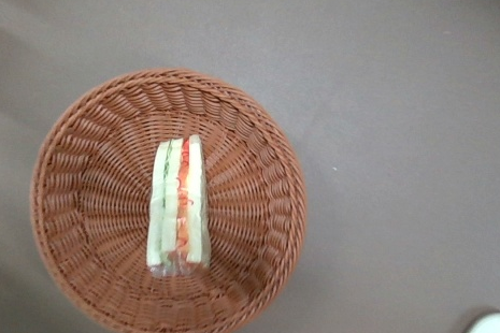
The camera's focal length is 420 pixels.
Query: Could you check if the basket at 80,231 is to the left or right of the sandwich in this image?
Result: left
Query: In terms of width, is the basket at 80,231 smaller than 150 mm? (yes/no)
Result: no
